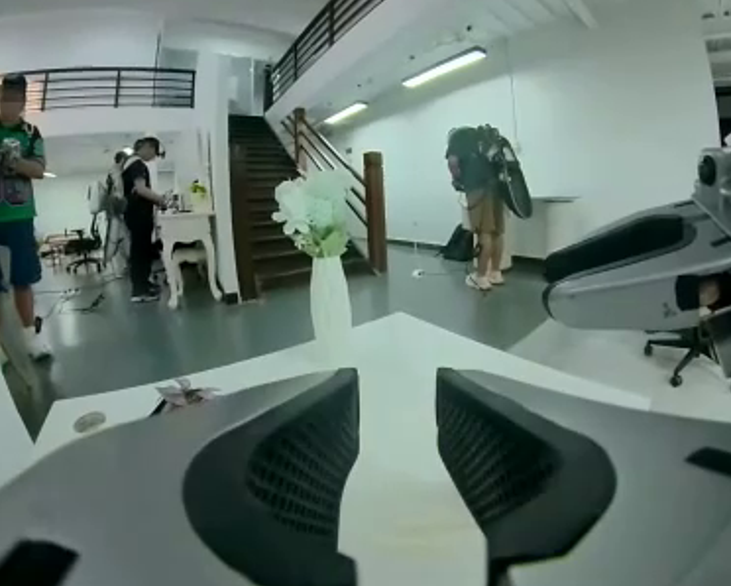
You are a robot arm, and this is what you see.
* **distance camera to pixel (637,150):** 66.3 in
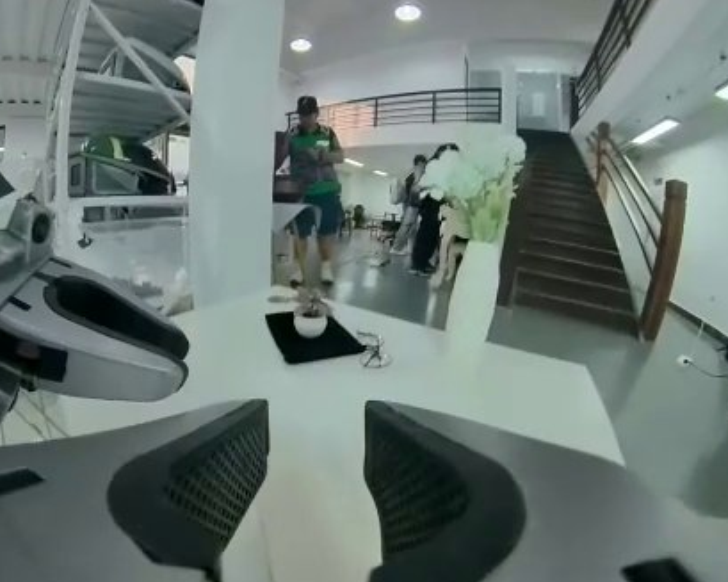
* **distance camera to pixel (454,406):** 14.4 in
